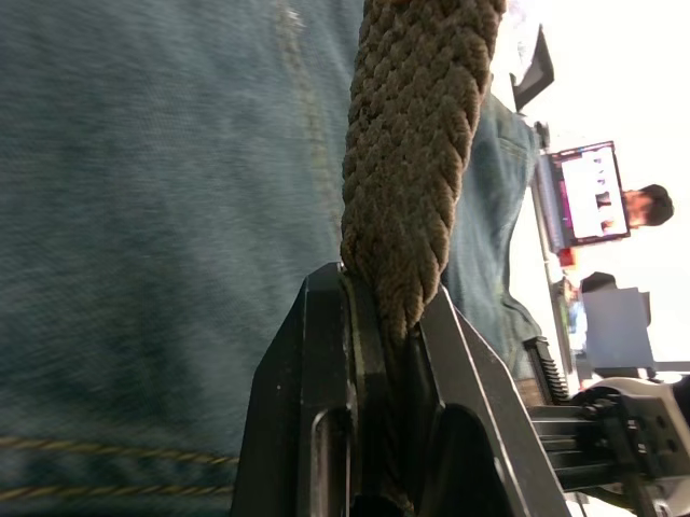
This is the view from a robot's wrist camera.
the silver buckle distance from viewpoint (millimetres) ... Not in the image
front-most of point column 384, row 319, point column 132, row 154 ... point column 384, row 319
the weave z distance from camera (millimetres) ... 66
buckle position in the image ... Not in frame
